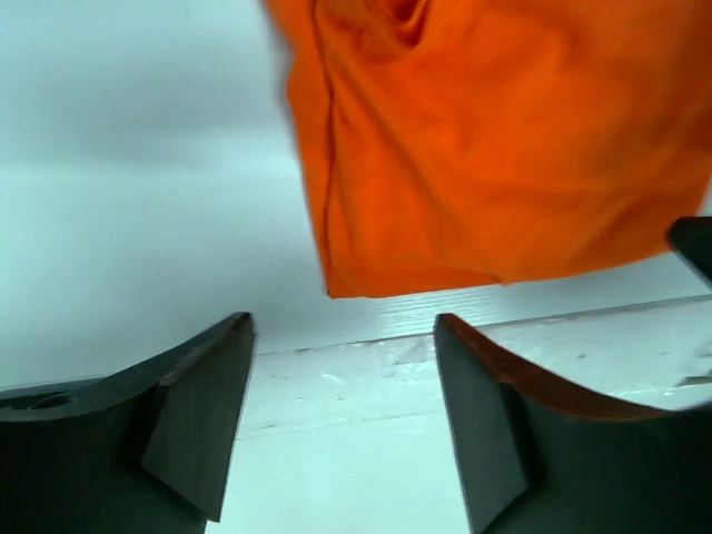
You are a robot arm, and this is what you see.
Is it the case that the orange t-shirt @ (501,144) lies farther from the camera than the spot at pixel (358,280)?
No

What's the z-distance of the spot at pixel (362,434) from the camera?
Approx. 34.1 centimetres

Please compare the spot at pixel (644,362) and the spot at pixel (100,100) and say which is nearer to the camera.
The spot at pixel (100,100)

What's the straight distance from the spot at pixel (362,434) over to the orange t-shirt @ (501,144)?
Approx. 24.2 centimetres

